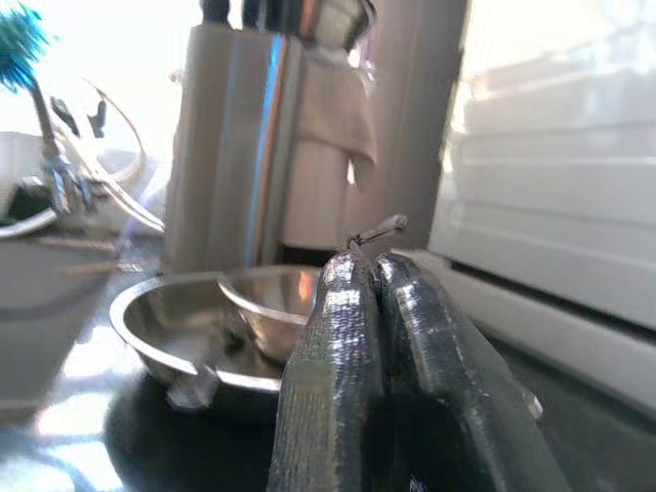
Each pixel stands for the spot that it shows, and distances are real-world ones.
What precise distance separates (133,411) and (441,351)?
0.588 feet

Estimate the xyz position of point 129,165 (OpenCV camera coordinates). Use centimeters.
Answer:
(-28.2, -10.4, 56.7)

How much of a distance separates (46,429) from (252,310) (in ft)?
0.359

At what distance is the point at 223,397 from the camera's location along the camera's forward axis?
0.176 metres

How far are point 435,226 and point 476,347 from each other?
54.9 cm

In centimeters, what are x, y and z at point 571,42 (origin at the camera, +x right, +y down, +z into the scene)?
(25.7, -20.7, 42.1)

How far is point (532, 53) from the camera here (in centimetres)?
46.4

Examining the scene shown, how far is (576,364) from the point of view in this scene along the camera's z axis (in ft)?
1.213

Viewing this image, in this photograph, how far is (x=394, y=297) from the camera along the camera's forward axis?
0.242 ft

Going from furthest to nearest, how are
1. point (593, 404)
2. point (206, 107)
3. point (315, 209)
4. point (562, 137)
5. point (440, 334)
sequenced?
point (315, 209) → point (562, 137) → point (206, 107) → point (593, 404) → point (440, 334)

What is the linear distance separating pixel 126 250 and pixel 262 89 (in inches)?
10.51

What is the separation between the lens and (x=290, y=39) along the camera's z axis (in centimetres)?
36.2

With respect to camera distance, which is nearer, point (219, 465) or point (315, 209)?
point (219, 465)

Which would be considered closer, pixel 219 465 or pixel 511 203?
pixel 219 465

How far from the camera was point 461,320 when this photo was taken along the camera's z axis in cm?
6.7

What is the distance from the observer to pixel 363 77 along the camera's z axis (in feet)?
1.782

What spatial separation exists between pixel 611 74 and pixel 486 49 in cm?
18.8

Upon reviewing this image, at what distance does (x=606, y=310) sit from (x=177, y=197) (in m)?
0.406

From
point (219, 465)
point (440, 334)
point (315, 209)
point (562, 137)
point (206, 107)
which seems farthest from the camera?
point (315, 209)

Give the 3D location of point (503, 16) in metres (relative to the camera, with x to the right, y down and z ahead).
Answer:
(0.224, -0.283, 0.508)

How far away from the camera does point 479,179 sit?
0.521m

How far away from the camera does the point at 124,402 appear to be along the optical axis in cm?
19.3

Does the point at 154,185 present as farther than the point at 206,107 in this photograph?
Yes
